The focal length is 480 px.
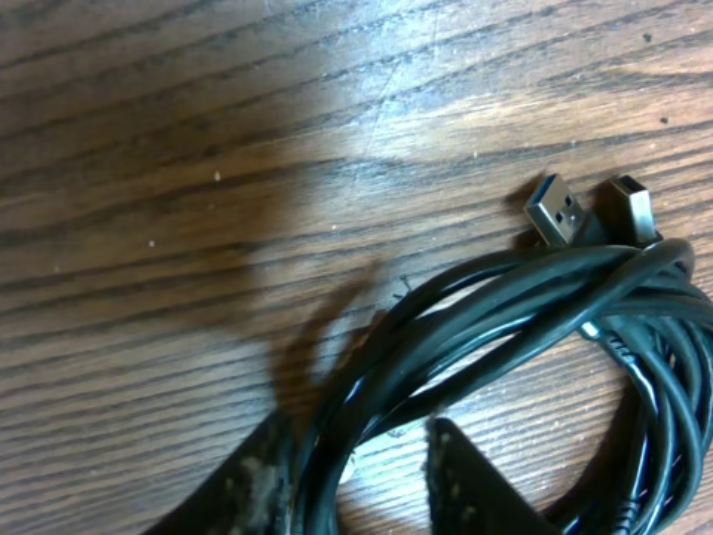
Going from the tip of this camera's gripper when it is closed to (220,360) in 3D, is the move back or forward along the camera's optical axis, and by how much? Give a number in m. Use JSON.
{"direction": "forward", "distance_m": 0.018}

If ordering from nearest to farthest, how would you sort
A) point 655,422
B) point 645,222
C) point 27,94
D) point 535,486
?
point 27,94
point 645,222
point 655,422
point 535,486

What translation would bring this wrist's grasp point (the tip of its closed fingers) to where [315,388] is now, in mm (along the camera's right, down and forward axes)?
(-11, -4, 25)

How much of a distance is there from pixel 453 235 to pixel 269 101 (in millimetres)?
50

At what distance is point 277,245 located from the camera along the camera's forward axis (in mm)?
105

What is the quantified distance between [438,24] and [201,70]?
4.7cm

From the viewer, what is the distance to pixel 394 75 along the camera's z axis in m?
0.10

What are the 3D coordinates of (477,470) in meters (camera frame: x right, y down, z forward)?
(0.017, 0.029, 0.069)

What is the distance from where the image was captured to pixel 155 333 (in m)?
0.11

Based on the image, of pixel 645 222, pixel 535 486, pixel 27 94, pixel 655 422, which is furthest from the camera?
pixel 535 486

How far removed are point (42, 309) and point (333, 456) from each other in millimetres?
67

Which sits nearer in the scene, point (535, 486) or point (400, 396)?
point (400, 396)

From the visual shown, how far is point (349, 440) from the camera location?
0.287 feet

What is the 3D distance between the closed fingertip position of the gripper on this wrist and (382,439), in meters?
0.04

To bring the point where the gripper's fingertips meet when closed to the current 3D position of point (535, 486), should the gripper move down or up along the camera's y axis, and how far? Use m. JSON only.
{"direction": "down", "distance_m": 0.035}

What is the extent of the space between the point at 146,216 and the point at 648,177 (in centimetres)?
11.7

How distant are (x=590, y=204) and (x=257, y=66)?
0.08 meters

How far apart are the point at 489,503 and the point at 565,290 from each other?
42 mm

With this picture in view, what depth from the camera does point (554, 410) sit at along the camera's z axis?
140 mm

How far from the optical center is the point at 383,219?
108mm

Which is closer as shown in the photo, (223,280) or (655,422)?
(223,280)

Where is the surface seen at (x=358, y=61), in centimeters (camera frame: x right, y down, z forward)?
(0.0, -4.1, 9.5)

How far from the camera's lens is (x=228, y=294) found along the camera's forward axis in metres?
0.11

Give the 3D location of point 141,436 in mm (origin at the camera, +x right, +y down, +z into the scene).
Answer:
(-51, 40, 116)

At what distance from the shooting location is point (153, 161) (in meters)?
0.09

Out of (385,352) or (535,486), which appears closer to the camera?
(385,352)

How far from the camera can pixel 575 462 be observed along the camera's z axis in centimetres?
15.0
